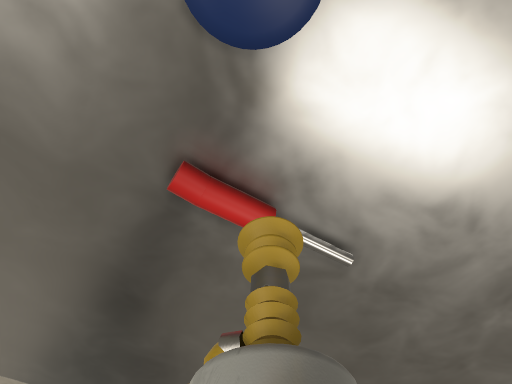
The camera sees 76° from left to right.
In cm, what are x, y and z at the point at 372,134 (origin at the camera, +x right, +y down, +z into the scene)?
(7.2, -3.6, 20.2)

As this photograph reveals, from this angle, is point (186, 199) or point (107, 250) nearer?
point (186, 199)

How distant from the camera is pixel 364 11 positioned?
0.168 m

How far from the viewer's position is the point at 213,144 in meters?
0.208

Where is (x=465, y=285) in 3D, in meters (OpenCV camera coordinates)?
(0.172, 0.077, 0.267)

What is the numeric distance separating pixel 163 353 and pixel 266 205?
0.213 metres

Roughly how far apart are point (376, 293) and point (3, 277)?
0.317m

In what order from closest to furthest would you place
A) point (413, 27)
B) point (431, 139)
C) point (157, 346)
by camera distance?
point (413, 27) → point (431, 139) → point (157, 346)

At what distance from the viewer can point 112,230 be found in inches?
9.73

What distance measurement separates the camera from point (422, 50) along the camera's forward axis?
0.579 feet

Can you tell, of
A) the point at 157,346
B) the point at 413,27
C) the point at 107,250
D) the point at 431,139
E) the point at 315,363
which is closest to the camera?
the point at 315,363

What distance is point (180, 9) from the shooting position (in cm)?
17.0

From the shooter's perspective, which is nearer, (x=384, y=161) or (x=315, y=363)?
(x=315, y=363)

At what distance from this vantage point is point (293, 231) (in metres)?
0.118

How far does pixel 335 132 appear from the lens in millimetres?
202

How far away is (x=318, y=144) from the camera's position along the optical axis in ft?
0.678

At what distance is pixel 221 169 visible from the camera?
0.714 feet

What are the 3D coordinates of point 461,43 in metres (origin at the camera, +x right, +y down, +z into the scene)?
(0.110, -0.080, 0.174)

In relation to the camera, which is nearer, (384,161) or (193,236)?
(384,161)

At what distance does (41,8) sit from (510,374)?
1.616ft

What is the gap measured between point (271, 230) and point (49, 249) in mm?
225

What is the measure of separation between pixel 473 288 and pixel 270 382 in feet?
0.911
